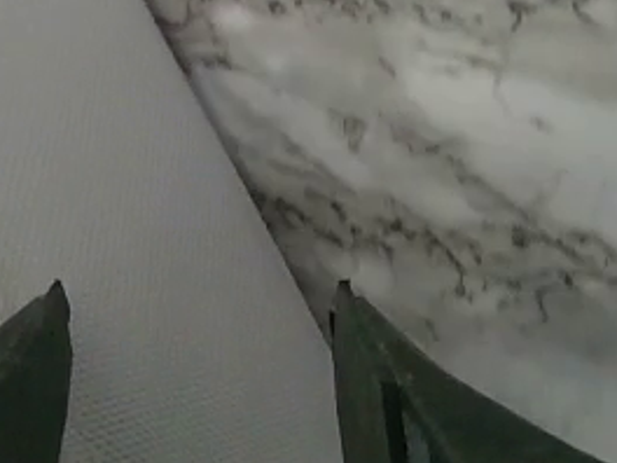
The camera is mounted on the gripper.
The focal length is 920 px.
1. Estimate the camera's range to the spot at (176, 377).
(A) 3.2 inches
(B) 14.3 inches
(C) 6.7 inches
C
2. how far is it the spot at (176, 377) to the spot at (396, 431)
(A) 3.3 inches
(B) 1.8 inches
A
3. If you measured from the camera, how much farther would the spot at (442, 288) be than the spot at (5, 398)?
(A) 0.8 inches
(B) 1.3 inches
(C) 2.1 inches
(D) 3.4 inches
D
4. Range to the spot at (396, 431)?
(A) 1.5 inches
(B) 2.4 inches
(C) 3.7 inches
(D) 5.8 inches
C
